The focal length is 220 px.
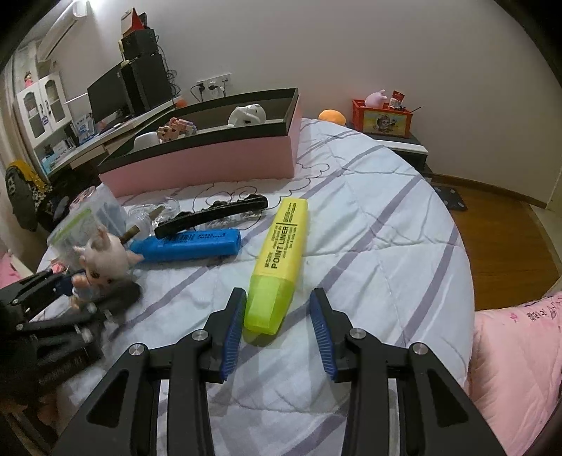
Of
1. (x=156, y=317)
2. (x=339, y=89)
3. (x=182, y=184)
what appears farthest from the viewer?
(x=339, y=89)

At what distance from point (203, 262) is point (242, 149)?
111mm

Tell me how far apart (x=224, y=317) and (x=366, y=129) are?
1.209 metres

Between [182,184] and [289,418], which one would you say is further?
[182,184]

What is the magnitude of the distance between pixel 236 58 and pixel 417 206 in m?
1.350

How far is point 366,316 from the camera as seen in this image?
10.5 cm

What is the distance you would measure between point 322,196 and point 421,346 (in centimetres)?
14.2

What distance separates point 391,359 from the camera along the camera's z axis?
63 millimetres

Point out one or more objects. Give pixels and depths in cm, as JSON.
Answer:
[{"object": "yellow highlighter", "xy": [277, 259], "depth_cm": 12.0}, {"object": "blue highlighter", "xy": [189, 243], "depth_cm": 14.6}, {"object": "black hair clip", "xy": [210, 214], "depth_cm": 16.2}, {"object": "white toy", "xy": [247, 114], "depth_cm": 25.3}]

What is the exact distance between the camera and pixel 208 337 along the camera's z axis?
0.073 meters

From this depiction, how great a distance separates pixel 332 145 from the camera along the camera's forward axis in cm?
24.6

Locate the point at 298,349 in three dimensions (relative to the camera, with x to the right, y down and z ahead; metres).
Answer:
(0.011, 0.055, 0.099)

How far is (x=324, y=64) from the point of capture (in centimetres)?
90.4

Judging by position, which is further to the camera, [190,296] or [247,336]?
[190,296]

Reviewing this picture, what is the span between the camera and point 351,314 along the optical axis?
107 millimetres

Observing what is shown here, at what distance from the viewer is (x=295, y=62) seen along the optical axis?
3.018 ft

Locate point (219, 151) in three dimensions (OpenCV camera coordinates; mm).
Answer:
(-55, -87, 193)

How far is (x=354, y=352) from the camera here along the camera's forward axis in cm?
6.8
